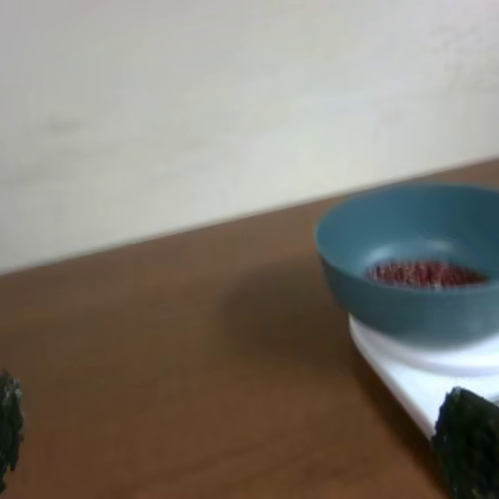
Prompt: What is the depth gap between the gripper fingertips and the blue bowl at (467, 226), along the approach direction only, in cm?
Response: I'd say 28.3 cm.

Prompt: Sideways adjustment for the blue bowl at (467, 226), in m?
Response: Just about 0.198 m to the right.

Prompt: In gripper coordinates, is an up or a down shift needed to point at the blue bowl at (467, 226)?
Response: It's down.

